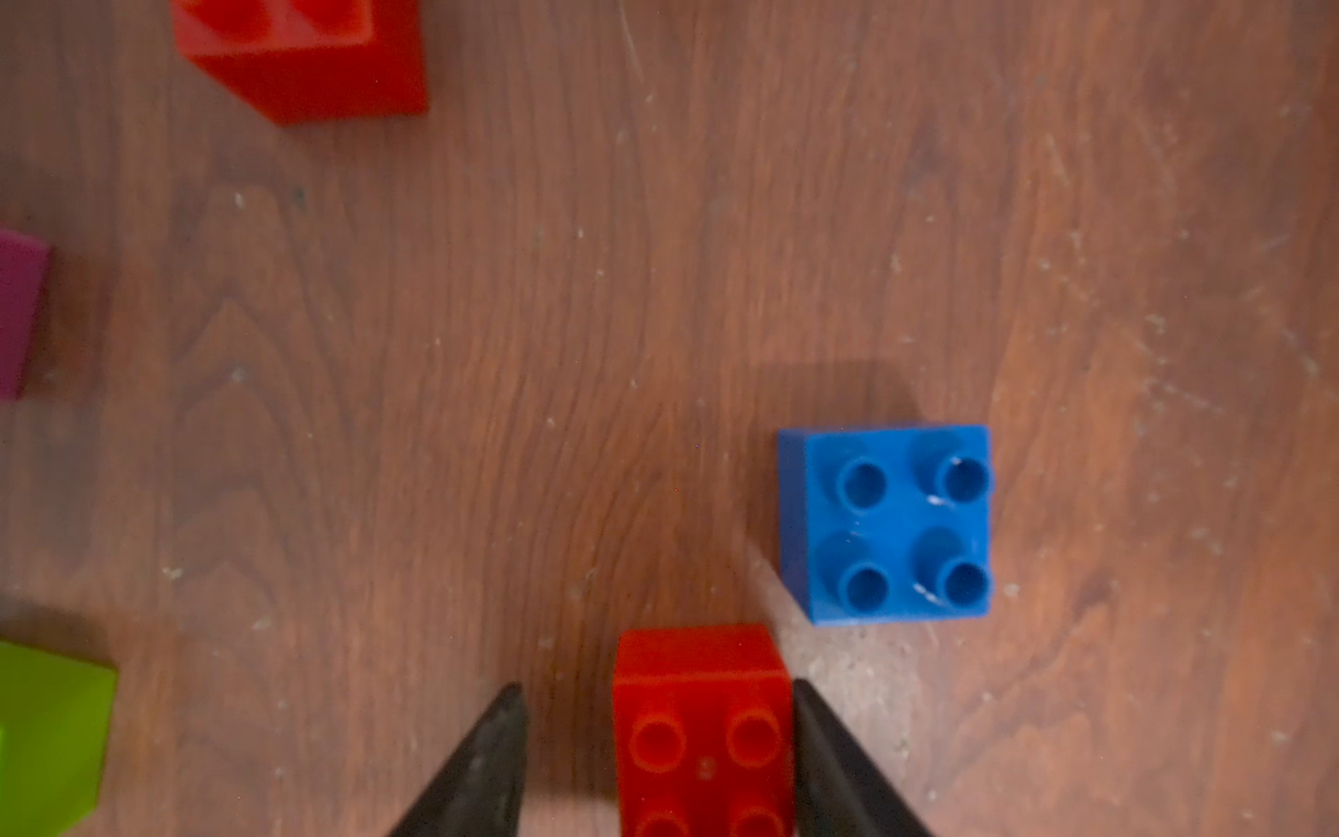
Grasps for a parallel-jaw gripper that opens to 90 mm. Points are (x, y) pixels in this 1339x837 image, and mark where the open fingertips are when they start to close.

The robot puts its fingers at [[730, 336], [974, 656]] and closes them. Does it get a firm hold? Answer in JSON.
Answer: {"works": true}

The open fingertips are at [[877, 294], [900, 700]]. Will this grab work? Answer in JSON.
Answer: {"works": true}

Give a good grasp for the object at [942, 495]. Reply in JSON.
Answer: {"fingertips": [[727, 512], [996, 500]]}

